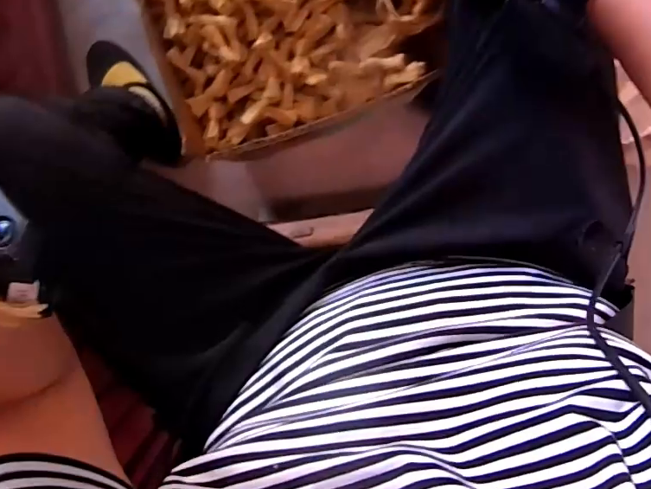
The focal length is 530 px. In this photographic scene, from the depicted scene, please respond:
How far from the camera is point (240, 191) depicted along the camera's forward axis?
79.6 centimetres

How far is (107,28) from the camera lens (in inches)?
31.63

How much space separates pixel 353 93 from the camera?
0.552m

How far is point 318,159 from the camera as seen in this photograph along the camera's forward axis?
807 millimetres

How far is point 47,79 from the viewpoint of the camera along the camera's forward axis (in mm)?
741

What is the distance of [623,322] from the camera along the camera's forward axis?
1.200 ft
